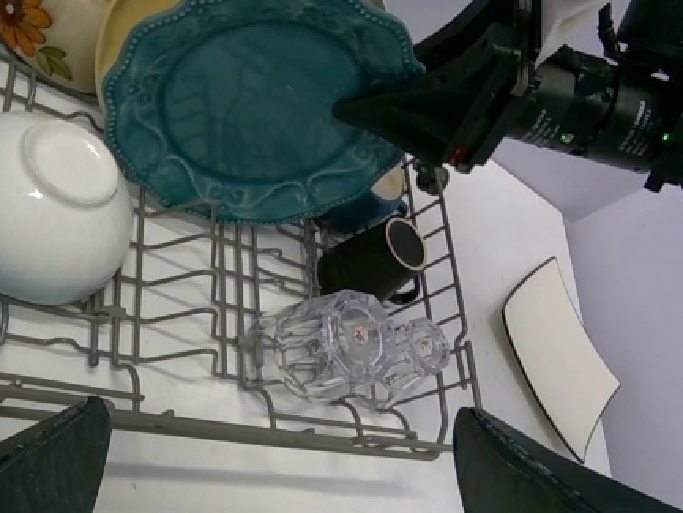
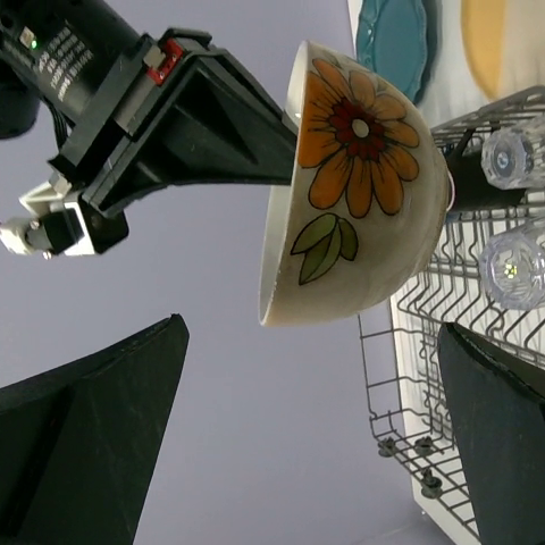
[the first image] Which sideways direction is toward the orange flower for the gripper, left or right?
Left.
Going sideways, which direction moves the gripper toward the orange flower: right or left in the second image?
Right.
